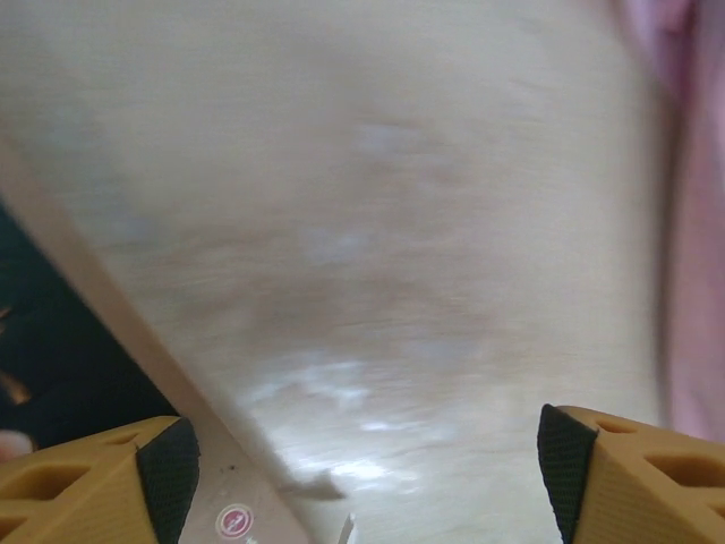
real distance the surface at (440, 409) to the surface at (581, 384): 5.4 cm.
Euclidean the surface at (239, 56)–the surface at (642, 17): 12.1 cm.
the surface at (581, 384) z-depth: 14.8 cm.
